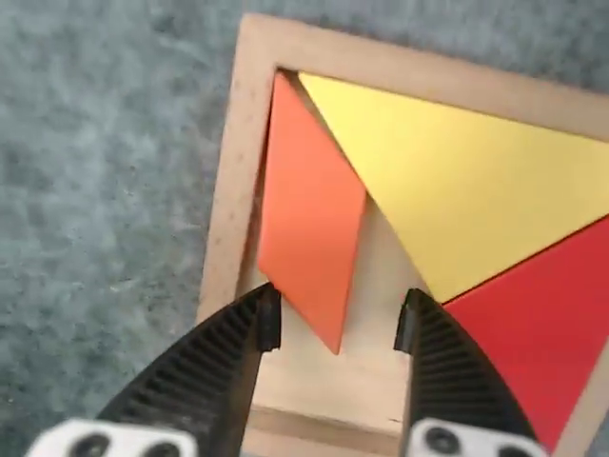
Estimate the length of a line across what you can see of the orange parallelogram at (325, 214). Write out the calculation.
True size ≈ 2.7 cm
Edge pixels: (262, 208), (362, 218)
Apparent size = √((362 − 262)² + (218 − 208)²) = 100 px
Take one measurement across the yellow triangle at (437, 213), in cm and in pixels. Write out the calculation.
True size ≈ 4.3 cm
Edge pixels: (423, 276), (461, 109)
Apparent size = √((461 − 423)² + (276 − 109)²) = 171 px
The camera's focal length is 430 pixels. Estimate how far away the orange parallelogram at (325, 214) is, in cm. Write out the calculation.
Depth = focal length × true size / apparent size = 430 × 2.7 / 100 = 11.6 cm
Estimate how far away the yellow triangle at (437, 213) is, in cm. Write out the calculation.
Depth = focal length × true size / apparent size = 430 × 4.3 / 171 = 10.8 cm
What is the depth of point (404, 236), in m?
0.112
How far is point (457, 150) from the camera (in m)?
0.106
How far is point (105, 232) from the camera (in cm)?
12.6
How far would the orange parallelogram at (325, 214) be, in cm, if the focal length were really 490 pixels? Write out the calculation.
Depth = focal length × true size / apparent size = 490 × 2.7 / 100 = 13.2 cm
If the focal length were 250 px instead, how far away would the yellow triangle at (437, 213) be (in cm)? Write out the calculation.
Depth = focal length × true size / apparent size = 250 × 4.3 / 171 = 6.3 cm
